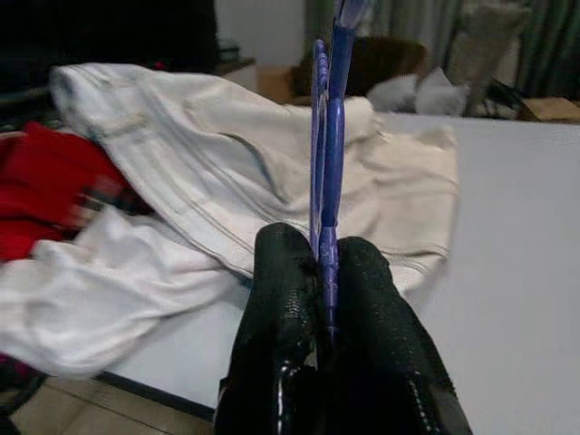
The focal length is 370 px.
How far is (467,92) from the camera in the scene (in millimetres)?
1185

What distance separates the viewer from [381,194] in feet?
1.33

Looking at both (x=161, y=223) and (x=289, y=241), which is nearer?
(x=289, y=241)

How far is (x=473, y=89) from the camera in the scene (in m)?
1.19

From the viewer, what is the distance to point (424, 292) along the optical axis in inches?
11.36

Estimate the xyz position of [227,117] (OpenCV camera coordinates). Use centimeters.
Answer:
(-6.0, -10.0, 36.4)

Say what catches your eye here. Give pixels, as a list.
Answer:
- hanger (324, 163)

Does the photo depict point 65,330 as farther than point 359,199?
No

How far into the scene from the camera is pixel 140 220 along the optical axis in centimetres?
33.0

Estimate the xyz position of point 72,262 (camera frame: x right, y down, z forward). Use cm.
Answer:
(-15.7, 3.2, 26.9)

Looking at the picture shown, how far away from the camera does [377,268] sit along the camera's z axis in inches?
2.99

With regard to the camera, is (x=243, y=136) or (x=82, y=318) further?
(x=243, y=136)

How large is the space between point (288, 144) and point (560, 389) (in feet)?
1.01

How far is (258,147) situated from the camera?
1.130 feet

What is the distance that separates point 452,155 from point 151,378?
464 millimetres

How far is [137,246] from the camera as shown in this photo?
286mm

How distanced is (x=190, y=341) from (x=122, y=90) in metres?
0.22

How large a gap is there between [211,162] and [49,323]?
6.90 inches
